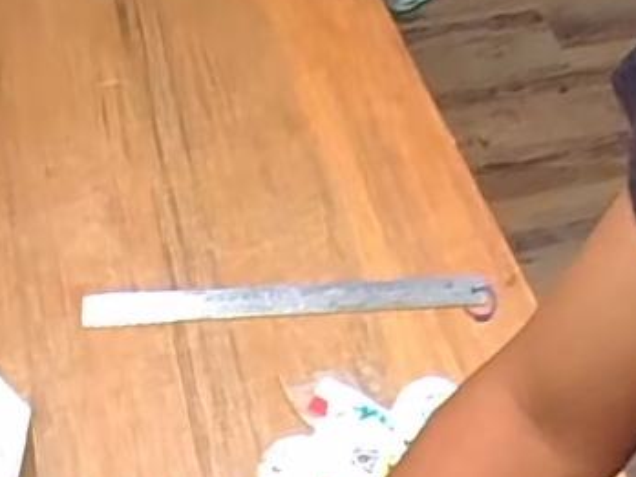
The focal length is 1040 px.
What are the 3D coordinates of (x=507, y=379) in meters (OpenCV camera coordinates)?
(0.082, 0.061, 0.449)

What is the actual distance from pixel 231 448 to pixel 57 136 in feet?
1.146

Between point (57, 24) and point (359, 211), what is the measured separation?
383 millimetres

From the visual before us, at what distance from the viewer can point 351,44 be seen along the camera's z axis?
105.7 centimetres

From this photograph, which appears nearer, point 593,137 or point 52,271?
point 52,271

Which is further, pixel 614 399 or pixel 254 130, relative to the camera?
pixel 254 130

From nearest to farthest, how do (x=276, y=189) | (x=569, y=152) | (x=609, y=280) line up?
1. (x=609, y=280)
2. (x=276, y=189)
3. (x=569, y=152)

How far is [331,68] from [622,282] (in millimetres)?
675

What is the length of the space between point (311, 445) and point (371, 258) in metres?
0.188

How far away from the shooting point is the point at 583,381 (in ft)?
1.387

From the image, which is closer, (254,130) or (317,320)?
(317,320)

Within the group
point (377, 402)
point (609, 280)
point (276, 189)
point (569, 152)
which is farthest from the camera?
point (569, 152)

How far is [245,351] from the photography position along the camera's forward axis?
0.818 meters

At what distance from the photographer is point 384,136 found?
3.175 ft

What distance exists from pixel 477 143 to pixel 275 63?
1.167 metres

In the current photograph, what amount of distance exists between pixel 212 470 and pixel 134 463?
5.8cm

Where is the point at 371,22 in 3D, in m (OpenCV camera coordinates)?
(0.054, -0.218, 1.069)

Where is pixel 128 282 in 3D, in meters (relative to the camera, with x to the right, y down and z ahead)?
(-0.156, 0.036, 0.847)

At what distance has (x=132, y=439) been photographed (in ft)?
2.491

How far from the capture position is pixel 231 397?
0.789m

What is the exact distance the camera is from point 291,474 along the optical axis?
754 mm

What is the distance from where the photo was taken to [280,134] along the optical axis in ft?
3.193

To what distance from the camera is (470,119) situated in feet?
7.143
